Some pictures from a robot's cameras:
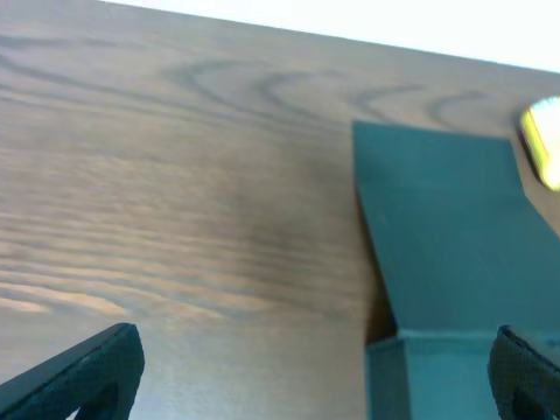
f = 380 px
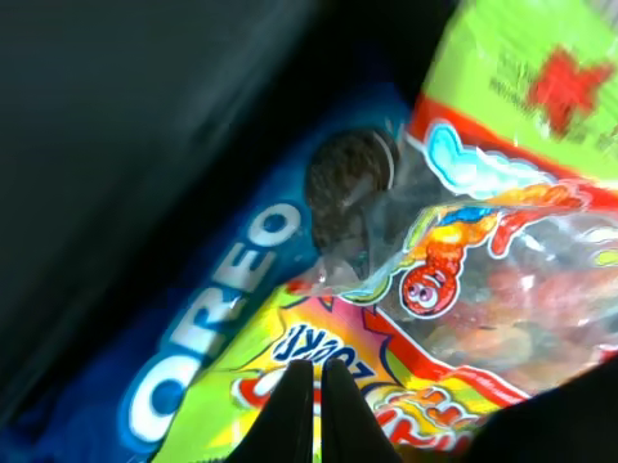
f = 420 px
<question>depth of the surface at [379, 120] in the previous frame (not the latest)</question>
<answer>428 millimeters</answer>
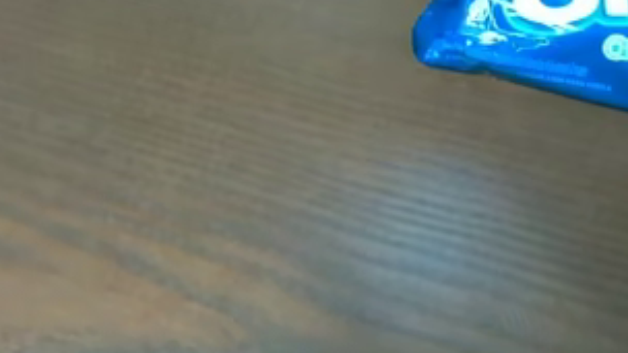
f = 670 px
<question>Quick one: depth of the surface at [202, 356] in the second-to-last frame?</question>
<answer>133 millimeters</answer>
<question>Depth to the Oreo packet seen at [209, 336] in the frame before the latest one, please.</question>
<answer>133 millimeters</answer>
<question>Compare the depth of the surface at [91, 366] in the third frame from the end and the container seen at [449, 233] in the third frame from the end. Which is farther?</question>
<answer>the container seen at [449, 233] in the third frame from the end</answer>
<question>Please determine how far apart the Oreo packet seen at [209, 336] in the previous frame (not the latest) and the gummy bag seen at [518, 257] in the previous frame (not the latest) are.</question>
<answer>110 millimeters</answer>
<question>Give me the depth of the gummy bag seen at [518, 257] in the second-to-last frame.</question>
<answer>147 millimeters</answer>
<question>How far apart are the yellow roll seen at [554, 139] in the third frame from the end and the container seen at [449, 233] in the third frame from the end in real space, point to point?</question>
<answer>181 millimeters</answer>
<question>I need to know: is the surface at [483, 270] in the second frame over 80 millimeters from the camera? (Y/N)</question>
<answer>Y</answer>
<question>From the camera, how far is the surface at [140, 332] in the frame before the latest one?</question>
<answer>132 millimeters</answer>
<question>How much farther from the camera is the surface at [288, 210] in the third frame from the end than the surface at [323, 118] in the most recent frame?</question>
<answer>121 millimeters</answer>
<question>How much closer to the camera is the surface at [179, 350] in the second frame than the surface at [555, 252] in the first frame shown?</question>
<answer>209 millimeters</answer>
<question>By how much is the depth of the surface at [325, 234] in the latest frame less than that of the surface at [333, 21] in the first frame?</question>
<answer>247 millimeters</answer>
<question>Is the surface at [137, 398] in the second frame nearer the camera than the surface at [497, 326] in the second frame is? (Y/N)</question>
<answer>Y</answer>
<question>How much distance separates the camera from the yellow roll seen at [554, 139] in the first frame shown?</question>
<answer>392 millimeters</answer>
